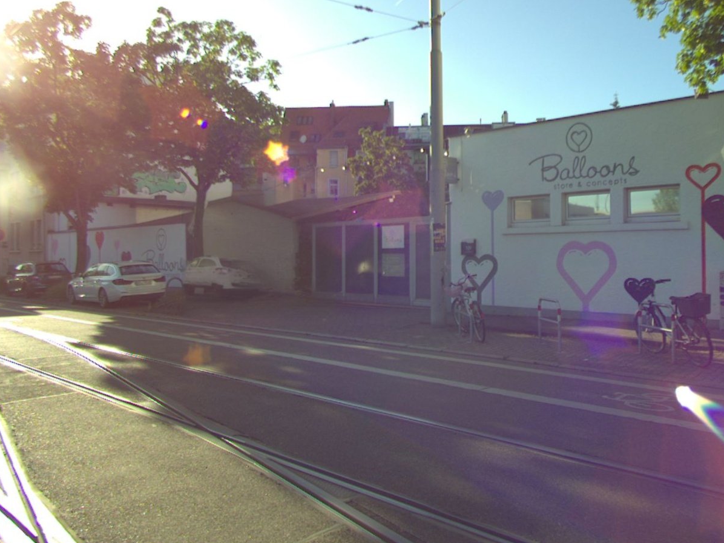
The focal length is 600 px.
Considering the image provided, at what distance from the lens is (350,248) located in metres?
17.7

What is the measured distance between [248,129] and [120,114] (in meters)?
4.17

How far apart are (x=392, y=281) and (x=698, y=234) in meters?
8.04

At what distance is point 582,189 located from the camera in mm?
12047

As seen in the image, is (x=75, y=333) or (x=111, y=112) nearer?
(x=75, y=333)

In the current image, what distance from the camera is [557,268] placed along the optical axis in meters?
12.5

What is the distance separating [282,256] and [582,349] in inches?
466

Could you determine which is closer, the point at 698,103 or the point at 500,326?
the point at 698,103

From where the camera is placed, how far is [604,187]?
11698mm

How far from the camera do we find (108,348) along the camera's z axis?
1071 cm

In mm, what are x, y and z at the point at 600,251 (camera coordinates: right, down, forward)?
(4838, -393, 11793)

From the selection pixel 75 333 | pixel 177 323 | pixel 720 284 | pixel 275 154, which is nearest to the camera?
pixel 720 284

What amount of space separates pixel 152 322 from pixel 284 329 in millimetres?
4333

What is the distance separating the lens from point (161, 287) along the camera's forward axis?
20.8 meters

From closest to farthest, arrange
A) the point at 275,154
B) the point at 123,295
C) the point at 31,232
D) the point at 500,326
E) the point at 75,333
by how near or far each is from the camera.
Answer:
1. the point at 500,326
2. the point at 75,333
3. the point at 275,154
4. the point at 123,295
5. the point at 31,232

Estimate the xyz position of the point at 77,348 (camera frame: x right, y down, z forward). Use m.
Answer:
(-4.87, 1.27, 11.03)

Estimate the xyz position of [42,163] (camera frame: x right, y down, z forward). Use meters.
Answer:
(-11.62, -3.89, 23.21)

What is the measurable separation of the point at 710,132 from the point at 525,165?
3858mm

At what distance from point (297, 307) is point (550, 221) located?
830 cm

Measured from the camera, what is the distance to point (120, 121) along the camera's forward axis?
16.7m

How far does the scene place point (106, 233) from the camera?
29638 mm

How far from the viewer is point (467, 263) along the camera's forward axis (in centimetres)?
1424

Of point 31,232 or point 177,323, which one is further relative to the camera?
point 31,232
